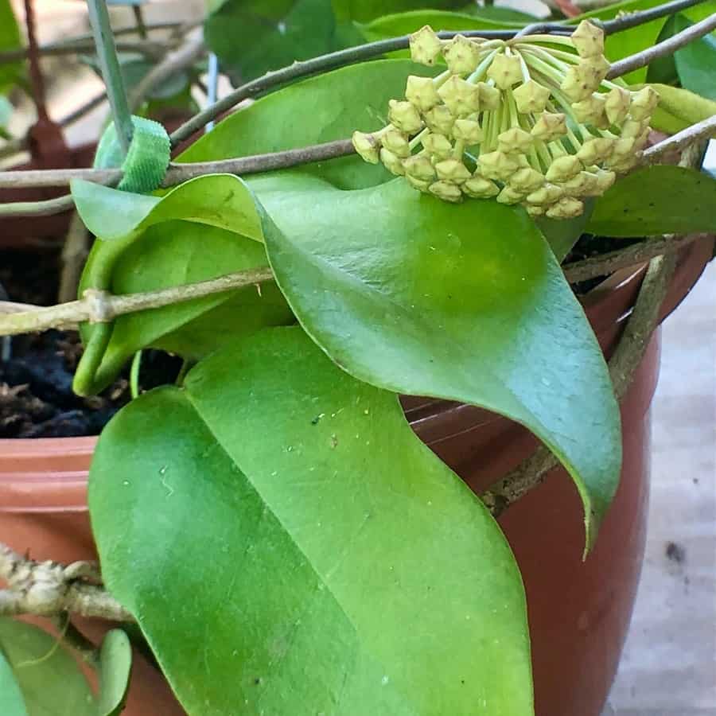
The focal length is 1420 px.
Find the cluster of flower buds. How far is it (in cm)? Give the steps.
Pixel: (512, 121)
Edge pixels: (355, 133), (648, 116)
Size in the image = sqrt((648 - 355)^2 + (133 - 116)^2) = 293 px
True size: about 6.5 cm
Depth = focal length * true size / size in the image = 1420 * 6.5 / 293 = 31.5 cm
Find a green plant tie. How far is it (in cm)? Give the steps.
Pixel: (138, 155)
Edge pixels: (97, 149), (169, 160)
Size in the image = sqrt((169 - 97)^2 + (160 - 149)^2) = 73 px
True size: about 1.9 cm
Depth = focal length * true size / size in the image = 1420 * 1.9 / 73 = 37.0 cm
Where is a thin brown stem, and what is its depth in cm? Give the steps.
Pixel: (617, 375)
Edge pixels: (496, 515), (675, 253)
Size in the image = sqrt((675 - 496)^2 + (515 - 253)^2) = 317 px
True size: about 8.9 cm
Depth = focal length * true size / size in the image = 1420 * 8.9 / 317 = 39.9 cm
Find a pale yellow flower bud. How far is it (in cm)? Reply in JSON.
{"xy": [460, 96], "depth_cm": 30.1}
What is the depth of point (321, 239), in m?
0.32
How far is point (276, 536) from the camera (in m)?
0.32
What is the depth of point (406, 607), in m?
0.31
